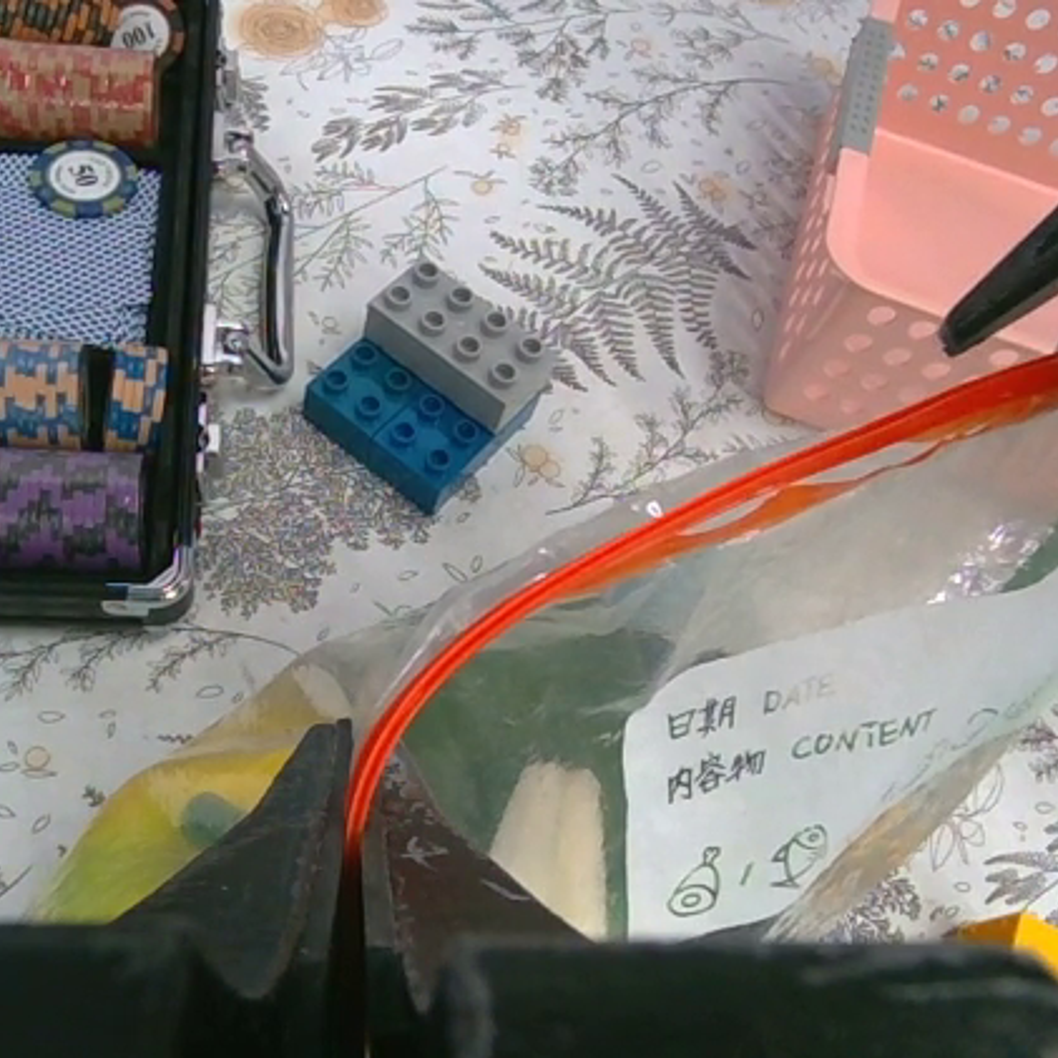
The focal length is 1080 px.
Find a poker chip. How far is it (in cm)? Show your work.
Location: (86, 174)
Opposite edges: (28, 178), (136, 178)
Span in pixels = 136 - 28 = 108 px
Real span: about 4.0 cm
Distance from the camera = focal length * real span / span in pixels = 1080 * 4.0 / 108 = 40.0 cm
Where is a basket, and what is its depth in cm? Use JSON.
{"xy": [996, 94], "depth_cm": 48.5}
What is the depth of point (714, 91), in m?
0.518
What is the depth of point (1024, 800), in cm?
37.8
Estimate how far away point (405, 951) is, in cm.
7.4
